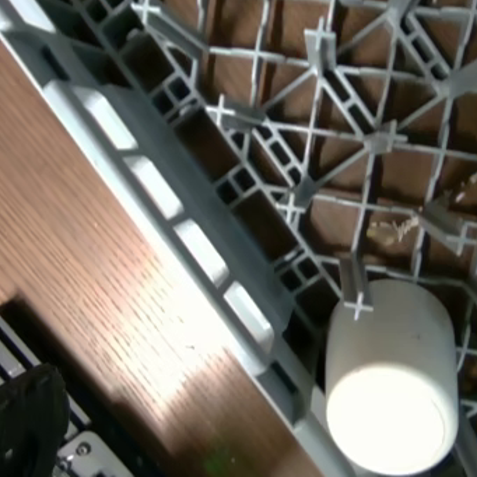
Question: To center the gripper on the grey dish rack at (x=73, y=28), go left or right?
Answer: left

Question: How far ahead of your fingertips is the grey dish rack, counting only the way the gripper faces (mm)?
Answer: 211

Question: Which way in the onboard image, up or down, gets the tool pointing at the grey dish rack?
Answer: up

